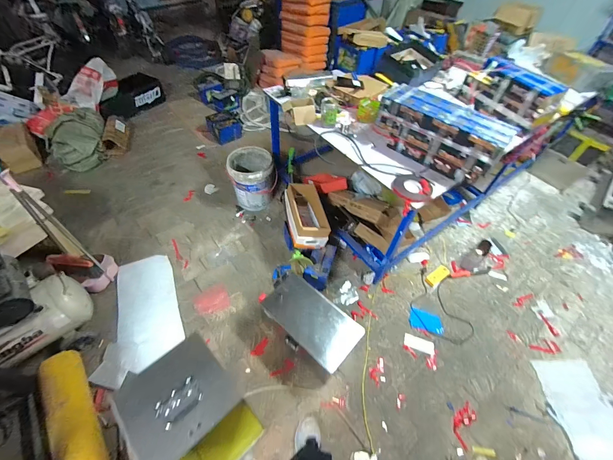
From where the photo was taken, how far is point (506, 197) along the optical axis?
7.421ft

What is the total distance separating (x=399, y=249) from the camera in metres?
1.804

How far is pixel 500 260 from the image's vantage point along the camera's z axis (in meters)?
1.869

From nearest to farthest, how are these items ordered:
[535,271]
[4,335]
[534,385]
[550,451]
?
[4,335]
[550,451]
[534,385]
[535,271]

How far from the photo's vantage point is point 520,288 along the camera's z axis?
1.764 metres

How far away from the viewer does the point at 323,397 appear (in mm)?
1313

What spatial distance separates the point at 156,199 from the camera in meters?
1.938

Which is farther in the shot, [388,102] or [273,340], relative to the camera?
[273,340]

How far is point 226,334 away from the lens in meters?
1.484

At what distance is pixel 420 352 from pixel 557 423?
660mm

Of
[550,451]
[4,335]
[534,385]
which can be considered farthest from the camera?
[534,385]

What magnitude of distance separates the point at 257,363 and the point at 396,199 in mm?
1322

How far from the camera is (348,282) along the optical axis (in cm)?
170.8

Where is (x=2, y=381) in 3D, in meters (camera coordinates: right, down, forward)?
(-1.208, 0.603, 1.110)

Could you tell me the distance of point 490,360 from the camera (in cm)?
145.7

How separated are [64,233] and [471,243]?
2.412 meters

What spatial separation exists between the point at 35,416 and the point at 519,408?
2117mm

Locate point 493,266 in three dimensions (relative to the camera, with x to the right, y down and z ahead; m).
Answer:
(1.228, 0.239, 1.840)

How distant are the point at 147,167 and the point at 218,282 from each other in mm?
1110

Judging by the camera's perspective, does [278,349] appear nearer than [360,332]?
No

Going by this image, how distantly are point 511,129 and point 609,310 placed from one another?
4.826 feet

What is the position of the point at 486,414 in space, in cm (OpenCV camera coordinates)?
(84.0, 86.2, 130.6)

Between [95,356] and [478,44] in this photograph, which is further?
[478,44]
